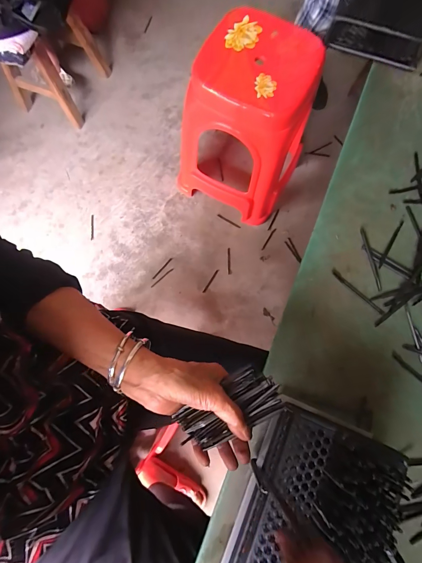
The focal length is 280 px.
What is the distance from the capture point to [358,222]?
1.580 feet

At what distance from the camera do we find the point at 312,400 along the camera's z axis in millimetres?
419

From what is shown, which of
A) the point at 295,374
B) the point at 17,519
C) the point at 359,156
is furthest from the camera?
the point at 359,156

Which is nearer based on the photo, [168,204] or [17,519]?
[17,519]

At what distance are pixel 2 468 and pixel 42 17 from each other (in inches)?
42.26

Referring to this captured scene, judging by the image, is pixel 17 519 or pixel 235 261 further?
pixel 235 261

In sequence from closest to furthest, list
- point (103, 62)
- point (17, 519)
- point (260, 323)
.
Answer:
1. point (17, 519)
2. point (260, 323)
3. point (103, 62)

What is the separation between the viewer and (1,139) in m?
1.20

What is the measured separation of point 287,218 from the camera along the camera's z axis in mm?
1108

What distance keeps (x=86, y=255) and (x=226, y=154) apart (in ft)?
2.23

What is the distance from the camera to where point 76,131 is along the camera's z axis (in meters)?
1.20

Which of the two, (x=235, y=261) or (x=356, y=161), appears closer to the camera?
(x=356, y=161)

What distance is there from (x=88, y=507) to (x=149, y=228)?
0.88m

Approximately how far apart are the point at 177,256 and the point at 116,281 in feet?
0.80

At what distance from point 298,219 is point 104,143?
847 mm

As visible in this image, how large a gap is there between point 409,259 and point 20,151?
1386 millimetres

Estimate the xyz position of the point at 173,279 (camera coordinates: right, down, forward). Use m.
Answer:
(-0.138, -0.009, 1.057)

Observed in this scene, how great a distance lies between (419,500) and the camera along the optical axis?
15.54 inches

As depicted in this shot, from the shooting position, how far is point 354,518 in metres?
0.28

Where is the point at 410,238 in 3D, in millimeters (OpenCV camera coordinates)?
(332, -71, 472)

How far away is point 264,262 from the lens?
3.553 feet

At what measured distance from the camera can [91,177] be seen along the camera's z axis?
1145mm

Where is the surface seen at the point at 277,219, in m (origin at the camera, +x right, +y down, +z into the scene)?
(0.259, -0.241, 1.111)
